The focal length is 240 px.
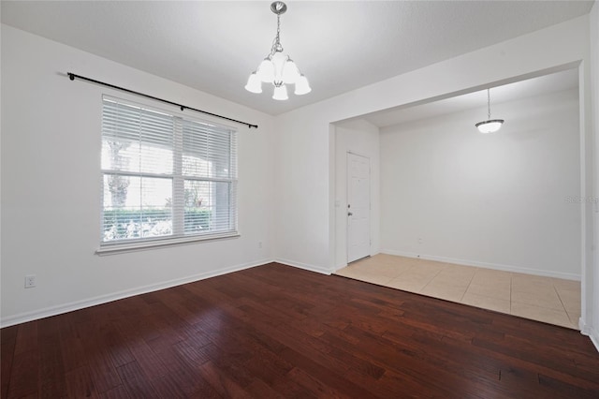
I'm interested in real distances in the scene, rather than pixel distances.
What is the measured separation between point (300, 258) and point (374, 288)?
56.6 inches

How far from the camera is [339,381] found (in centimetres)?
160

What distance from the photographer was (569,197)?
3.65 m

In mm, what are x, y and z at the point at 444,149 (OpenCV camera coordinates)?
(2857, -989, 4762)

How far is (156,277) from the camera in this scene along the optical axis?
10.6ft

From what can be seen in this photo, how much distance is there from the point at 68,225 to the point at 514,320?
4.73m

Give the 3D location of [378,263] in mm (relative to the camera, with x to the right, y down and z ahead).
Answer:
(1510, 1224, 4602)

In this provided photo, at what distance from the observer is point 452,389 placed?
1.53 meters

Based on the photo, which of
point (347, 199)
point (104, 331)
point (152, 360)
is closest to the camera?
point (152, 360)

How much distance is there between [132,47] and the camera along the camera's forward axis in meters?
2.62

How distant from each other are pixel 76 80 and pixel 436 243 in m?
6.06

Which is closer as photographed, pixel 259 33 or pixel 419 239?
pixel 259 33

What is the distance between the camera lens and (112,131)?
2900mm

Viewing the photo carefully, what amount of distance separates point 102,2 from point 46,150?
5.10ft

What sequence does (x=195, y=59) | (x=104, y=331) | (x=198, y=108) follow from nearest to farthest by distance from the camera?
(x=104, y=331) < (x=195, y=59) < (x=198, y=108)

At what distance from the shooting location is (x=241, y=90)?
3646mm

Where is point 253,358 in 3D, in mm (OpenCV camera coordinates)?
(-353, 1209, 1836)

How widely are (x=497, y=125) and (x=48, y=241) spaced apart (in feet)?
19.3

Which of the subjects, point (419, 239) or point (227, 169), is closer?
point (227, 169)

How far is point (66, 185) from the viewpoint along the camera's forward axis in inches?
102

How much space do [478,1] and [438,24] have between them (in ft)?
1.05

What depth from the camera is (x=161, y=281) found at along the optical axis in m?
3.27

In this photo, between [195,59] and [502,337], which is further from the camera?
[195,59]
